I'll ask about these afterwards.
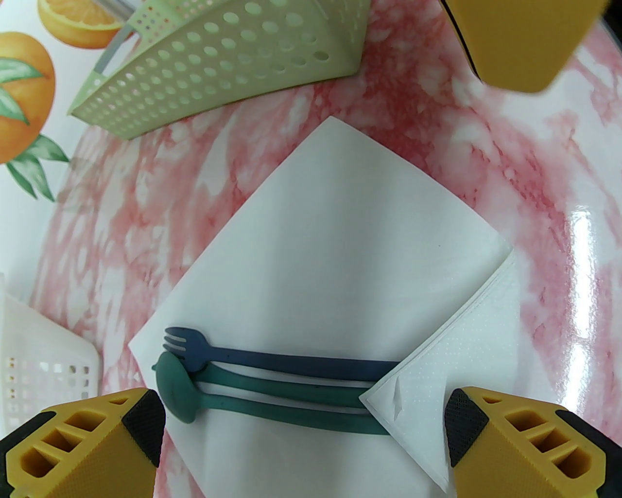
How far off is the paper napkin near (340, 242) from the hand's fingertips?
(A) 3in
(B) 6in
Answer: A
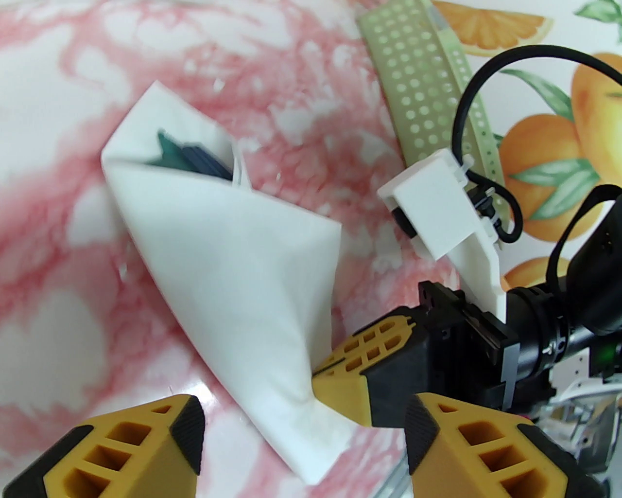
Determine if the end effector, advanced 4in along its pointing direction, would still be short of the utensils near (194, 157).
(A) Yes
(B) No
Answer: B
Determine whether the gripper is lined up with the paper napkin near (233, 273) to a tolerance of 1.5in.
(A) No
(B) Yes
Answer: B
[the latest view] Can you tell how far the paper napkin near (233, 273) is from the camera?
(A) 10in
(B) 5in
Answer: B
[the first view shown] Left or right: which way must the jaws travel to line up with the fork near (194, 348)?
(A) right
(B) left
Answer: B
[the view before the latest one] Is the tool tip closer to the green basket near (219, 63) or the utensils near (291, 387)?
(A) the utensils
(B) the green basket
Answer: A
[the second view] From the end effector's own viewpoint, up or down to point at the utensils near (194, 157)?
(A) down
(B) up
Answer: B
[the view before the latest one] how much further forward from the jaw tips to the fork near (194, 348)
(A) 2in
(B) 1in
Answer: A
